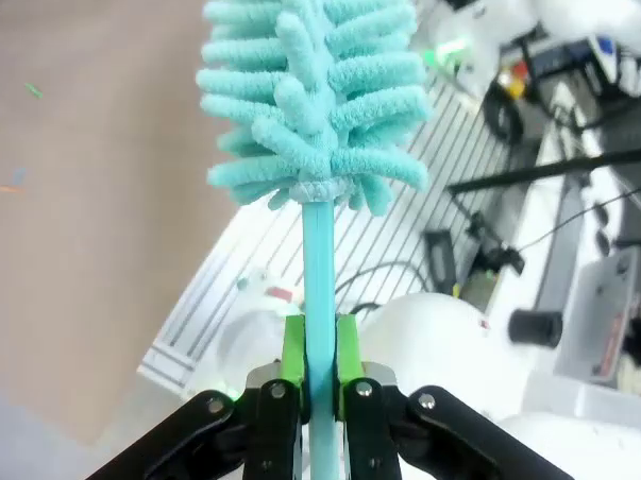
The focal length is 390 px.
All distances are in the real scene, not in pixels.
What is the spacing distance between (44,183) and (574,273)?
1.110 meters

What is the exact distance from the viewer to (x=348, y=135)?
10.9cm

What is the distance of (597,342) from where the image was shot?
70.8cm

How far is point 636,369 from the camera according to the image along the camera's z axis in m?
1.080

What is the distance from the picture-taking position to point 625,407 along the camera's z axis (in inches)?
15.56

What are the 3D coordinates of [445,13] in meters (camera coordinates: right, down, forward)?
(0.324, -0.584, 0.840)

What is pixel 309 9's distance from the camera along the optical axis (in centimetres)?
9.3

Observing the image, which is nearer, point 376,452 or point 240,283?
point 376,452

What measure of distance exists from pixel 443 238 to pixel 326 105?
0.685 metres

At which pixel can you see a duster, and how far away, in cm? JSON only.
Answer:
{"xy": [309, 87], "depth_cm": 9.8}

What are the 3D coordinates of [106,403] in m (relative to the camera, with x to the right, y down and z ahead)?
(-0.236, 0.181, 0.356)

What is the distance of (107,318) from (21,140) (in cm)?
22.0

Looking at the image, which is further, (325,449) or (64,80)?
(64,80)

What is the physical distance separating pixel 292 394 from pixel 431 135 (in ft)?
2.558

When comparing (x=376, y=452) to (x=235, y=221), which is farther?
(x=235, y=221)

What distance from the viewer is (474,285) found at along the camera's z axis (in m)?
0.788

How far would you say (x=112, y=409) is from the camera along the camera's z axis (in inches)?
14.09

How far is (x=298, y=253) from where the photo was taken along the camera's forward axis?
62.6 centimetres
